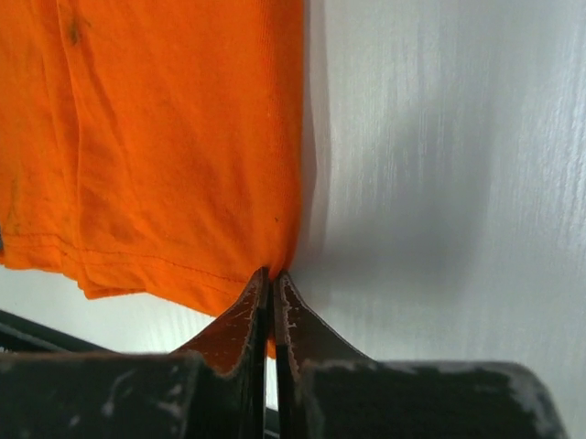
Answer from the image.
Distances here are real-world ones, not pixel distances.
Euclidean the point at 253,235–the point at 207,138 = 1.5 inches
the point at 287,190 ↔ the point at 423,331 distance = 2.5 inches
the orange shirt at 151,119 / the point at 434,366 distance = 5.4 inches
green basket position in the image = Not in view
